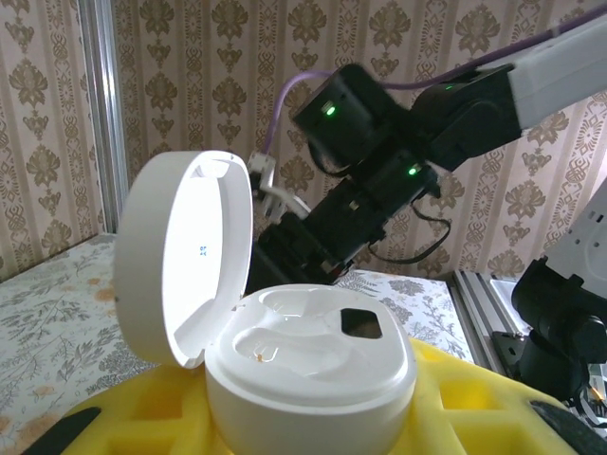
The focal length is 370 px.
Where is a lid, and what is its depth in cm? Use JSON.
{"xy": [182, 256], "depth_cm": 7.2}
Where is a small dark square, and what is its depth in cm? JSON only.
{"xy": [358, 322], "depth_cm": 7.9}
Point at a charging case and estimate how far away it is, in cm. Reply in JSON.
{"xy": [310, 367], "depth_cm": 6.3}
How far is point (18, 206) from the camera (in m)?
0.601
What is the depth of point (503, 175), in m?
0.658
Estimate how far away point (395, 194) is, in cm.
30.7
